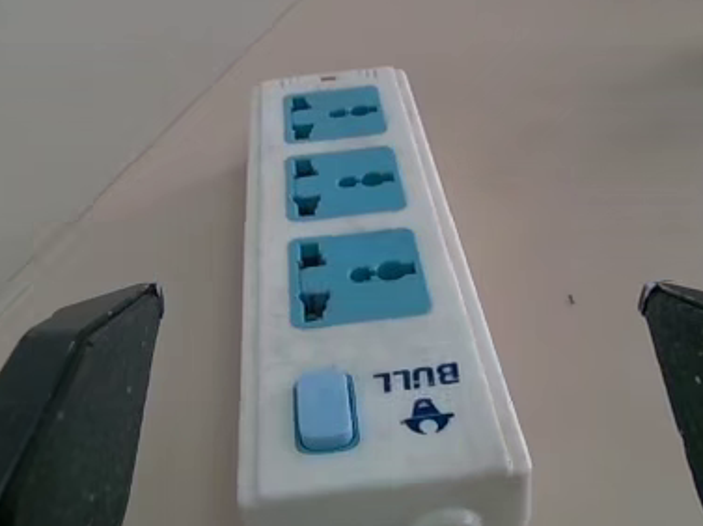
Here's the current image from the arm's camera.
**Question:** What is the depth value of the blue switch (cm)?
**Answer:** About 14.7 centimeters.

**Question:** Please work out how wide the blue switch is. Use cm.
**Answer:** About 1.2 centimeters.

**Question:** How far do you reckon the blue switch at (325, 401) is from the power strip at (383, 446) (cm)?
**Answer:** About 1.5 centimeters.

